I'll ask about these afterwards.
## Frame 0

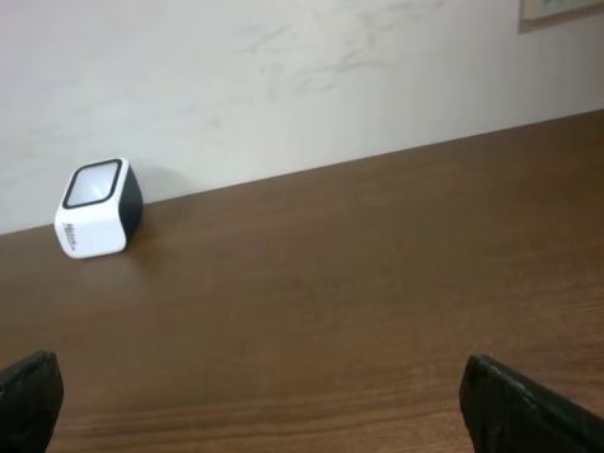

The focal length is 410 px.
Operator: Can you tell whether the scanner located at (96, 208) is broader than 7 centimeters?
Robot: Yes
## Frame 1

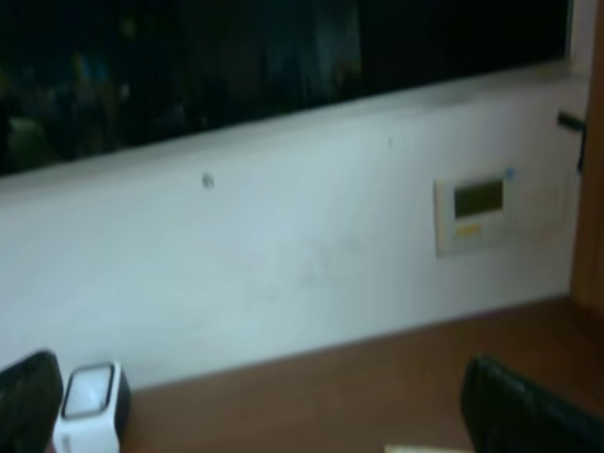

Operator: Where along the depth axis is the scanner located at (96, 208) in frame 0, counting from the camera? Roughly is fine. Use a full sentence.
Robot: The depth of the scanner located at (96, 208) in frame 0 is 52 centimeters.
